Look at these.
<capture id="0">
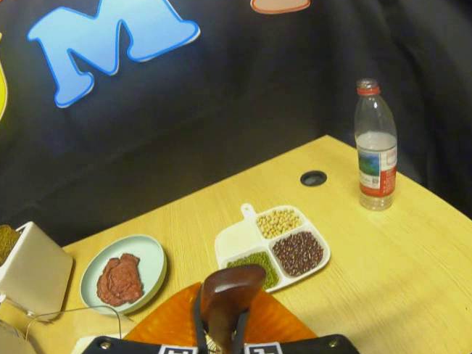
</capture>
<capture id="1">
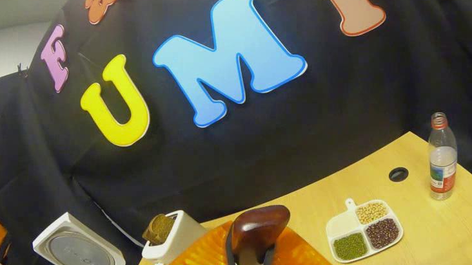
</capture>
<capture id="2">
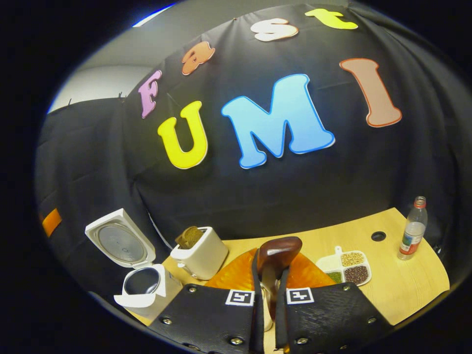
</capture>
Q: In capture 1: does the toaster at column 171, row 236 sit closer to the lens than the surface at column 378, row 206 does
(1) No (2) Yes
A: 1
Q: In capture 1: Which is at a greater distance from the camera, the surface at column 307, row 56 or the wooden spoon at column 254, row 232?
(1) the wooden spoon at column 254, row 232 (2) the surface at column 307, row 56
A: 2
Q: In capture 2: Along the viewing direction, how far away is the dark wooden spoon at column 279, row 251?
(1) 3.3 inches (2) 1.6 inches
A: 1
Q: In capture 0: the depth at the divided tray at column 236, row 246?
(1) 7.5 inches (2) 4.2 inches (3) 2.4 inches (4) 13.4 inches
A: 4
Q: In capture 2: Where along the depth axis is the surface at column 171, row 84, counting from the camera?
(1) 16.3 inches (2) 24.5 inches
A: 2
